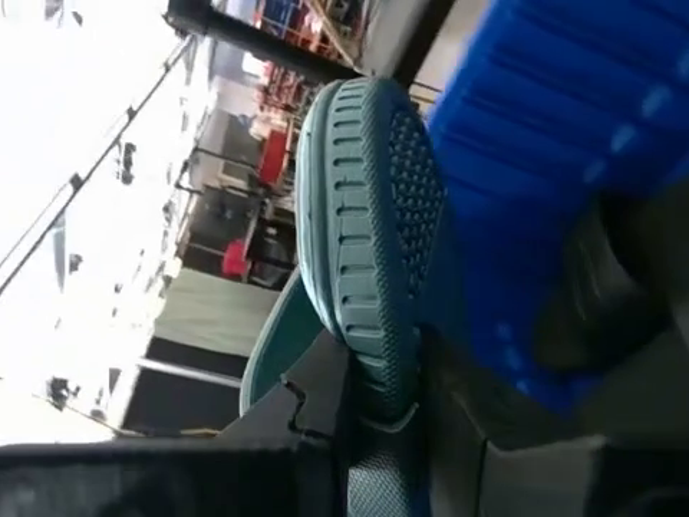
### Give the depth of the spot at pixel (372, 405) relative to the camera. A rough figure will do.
88 mm

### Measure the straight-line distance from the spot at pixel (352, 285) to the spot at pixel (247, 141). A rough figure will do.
5279 mm

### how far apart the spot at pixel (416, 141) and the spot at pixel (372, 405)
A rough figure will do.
62 mm

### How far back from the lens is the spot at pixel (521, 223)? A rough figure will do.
406 mm

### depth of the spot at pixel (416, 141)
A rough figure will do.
113 mm

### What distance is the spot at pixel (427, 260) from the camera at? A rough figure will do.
108 mm

